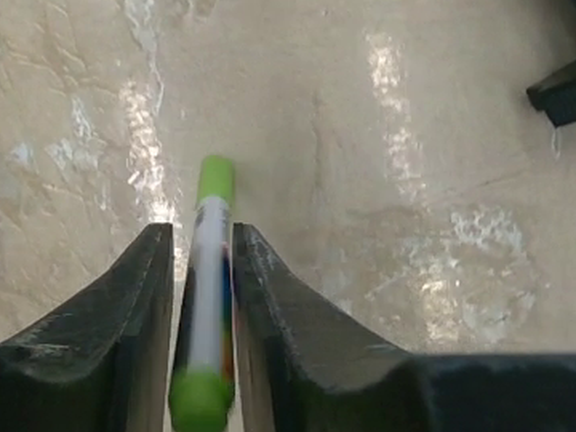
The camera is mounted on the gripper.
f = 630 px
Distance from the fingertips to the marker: 6.3 cm.
